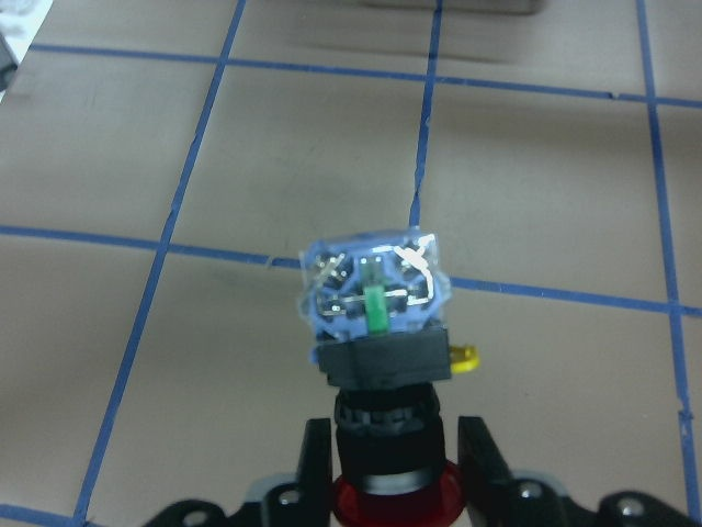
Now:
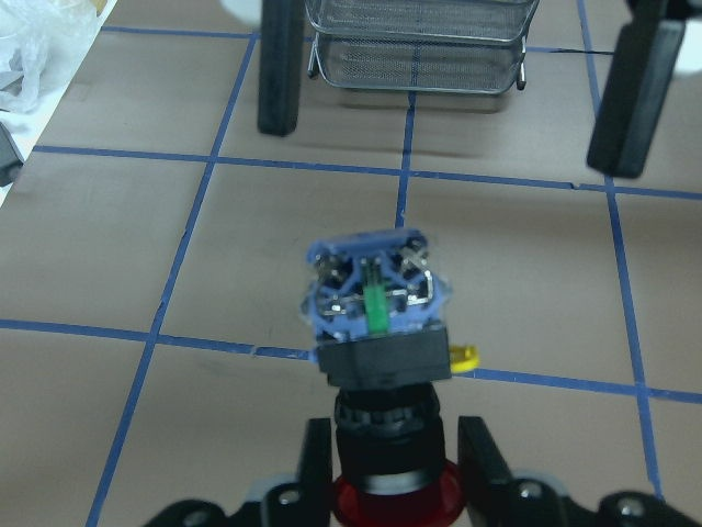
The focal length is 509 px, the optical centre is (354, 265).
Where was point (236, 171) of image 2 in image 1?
[248, 74]
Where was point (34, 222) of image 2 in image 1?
[34, 126]
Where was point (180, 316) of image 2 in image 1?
[191, 225]
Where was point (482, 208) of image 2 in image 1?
[512, 117]
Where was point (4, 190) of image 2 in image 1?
[2, 95]
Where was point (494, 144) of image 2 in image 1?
[527, 49]
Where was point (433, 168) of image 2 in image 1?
[461, 74]
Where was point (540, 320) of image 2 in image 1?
[571, 235]
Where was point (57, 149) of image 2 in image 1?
[55, 49]
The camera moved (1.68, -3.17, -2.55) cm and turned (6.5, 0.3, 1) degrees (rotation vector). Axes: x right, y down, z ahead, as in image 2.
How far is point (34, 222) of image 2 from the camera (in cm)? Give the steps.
Same point in image 1: (34, 126)
Lens distortion: small
Without the rotation = (34, 126) rotated by (-6.5, -0.3, -1) degrees = (36, 192)
Shift in y = 192 − 222 = -30 px
Pixels from centre = 192 − 265 = -73 px
Depth = (focal length × move down − pixels from centre × move ahead) ÷ shift = (509 × (-3.17) − (-73) × (-2.55)) ÷ (-30) = (-1613.53 − 186.15) ÷ (-30) = -1799.68 ÷ (-30) = 60.0 cm
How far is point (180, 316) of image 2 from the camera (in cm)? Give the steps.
Same point in image 1: (191, 225)
Lens distortion: small
Without the rotation = (191, 225) rotated by (-6.5, -0.3, -1) degrees = (188, 286)
Shift in y = 286 − 316 = -30 px
Pixels from centre = 286 − 265 = 21 px
Depth = (focal length × move down − pixels from centre × move ahead) ÷ shift = (509 × (-3.17) − 21 × (-2.55)) ÷ (-30) = (-1613.53 − (-53.55)) ÷ (-30) = -1559.98 ÷ (-30) = 52.0 cm
